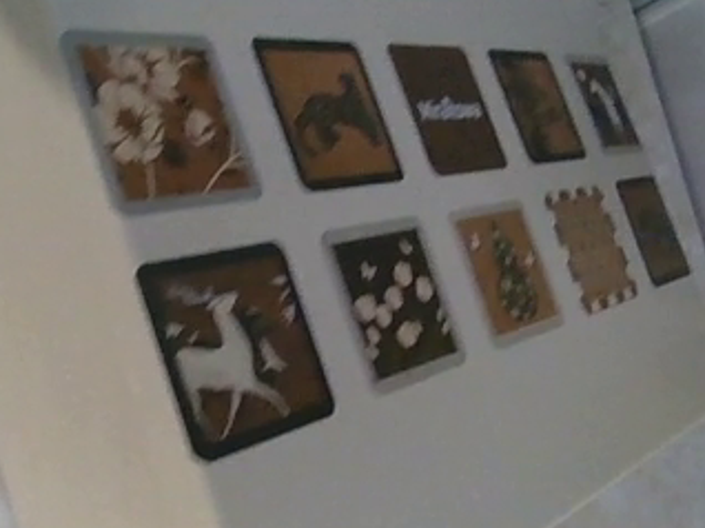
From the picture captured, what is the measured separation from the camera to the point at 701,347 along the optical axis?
324 mm

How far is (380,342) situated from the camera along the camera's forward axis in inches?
7.86

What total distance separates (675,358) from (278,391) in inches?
7.09

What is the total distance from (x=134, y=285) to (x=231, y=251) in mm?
26

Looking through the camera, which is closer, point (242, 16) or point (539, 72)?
point (242, 16)

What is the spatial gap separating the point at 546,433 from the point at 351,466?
0.248 ft

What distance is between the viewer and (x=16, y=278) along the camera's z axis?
0.615ft

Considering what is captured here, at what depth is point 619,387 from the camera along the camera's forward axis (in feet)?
0.891

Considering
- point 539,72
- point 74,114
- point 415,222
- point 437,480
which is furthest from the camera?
point 539,72

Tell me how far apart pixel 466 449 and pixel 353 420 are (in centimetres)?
3.7

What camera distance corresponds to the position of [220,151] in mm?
184

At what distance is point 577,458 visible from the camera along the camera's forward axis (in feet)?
0.797

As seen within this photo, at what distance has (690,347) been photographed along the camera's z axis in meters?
0.318

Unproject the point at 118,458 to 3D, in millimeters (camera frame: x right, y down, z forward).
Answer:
(-47, 39, 171)

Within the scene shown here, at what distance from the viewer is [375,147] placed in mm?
223

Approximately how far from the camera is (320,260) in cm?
19.5

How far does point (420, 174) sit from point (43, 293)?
0.336ft

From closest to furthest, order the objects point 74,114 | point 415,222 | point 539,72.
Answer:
1. point 74,114
2. point 415,222
3. point 539,72

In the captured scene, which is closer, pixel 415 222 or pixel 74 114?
pixel 74 114

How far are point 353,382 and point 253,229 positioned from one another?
1.55 inches

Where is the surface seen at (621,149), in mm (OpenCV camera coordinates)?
(95, -40, 327)

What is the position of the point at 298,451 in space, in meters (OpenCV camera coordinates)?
(-0.011, 0.037, 0.171)

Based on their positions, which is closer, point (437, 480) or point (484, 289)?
point (437, 480)
